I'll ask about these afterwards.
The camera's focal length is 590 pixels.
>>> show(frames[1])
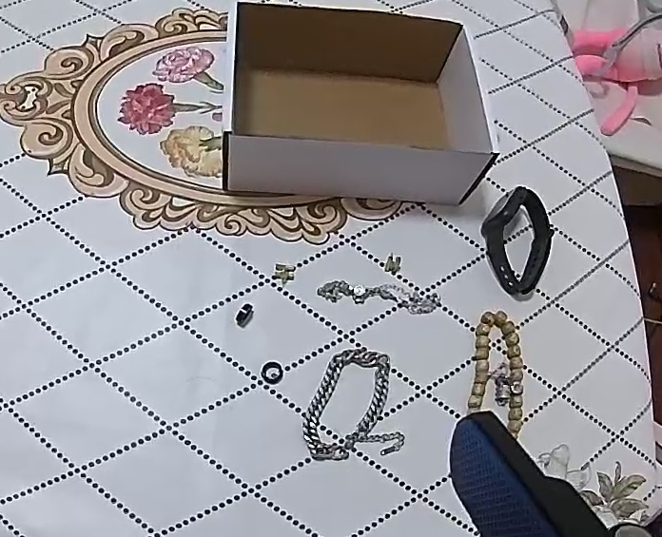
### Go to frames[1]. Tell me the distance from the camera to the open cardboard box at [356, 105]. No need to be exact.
44 cm

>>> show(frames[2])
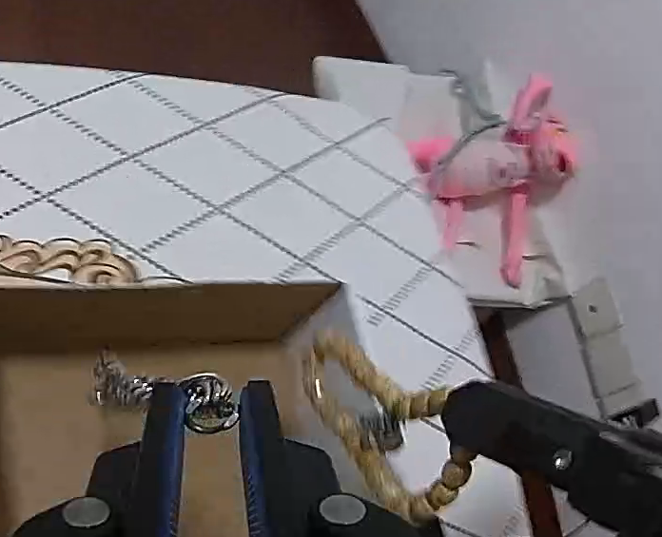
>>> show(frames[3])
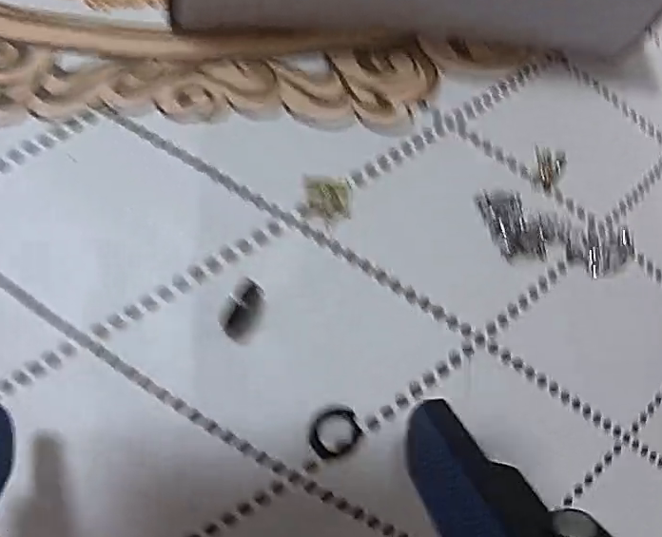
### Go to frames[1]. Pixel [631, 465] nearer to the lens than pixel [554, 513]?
no

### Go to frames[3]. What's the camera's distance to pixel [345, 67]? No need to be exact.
17 cm

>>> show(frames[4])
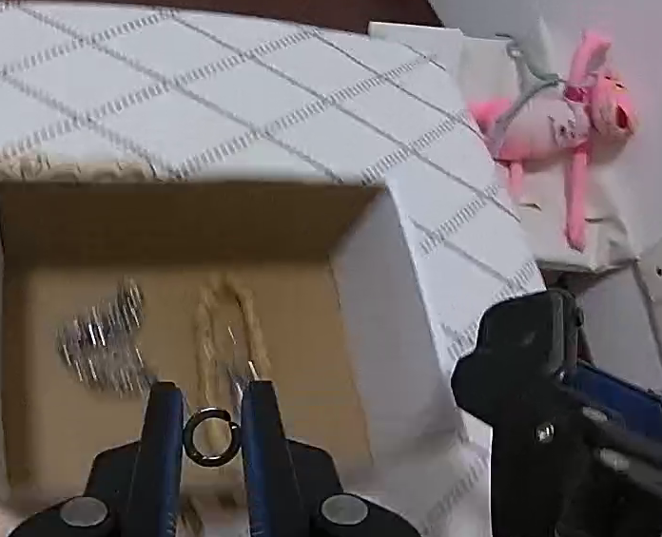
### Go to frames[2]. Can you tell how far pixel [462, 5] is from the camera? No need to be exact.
101 cm

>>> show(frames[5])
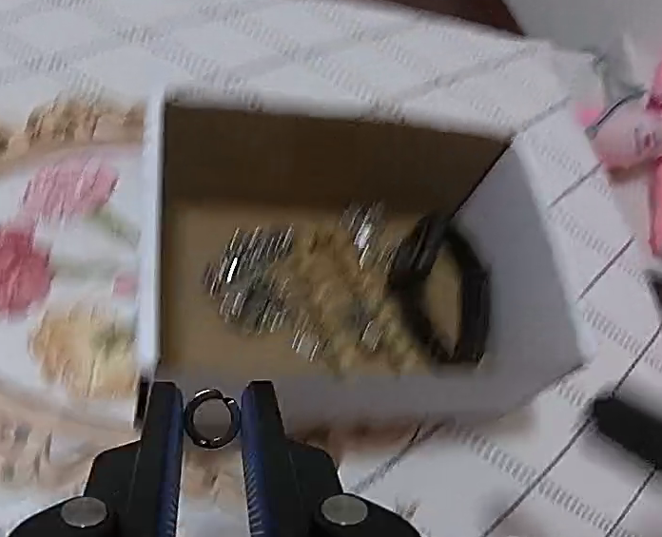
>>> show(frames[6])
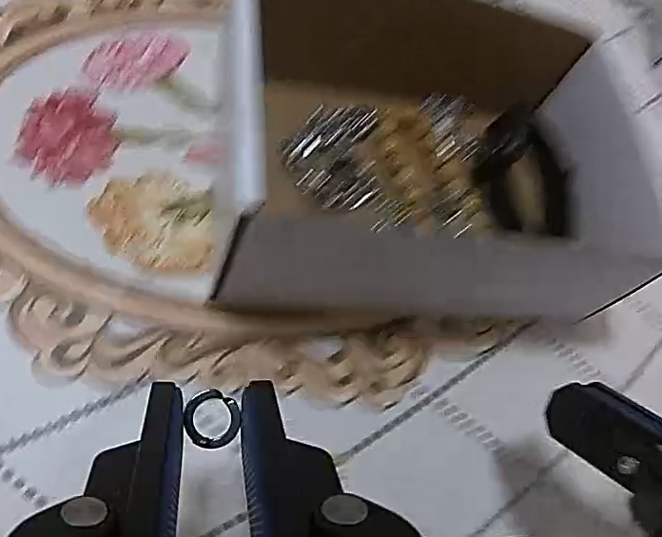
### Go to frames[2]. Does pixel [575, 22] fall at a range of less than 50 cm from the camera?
no

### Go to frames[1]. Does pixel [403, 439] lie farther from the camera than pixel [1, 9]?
no

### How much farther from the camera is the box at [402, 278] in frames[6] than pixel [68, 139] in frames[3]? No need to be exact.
5 cm

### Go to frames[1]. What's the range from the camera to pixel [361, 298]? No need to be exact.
38 cm

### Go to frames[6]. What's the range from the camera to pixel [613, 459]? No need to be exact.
17 cm

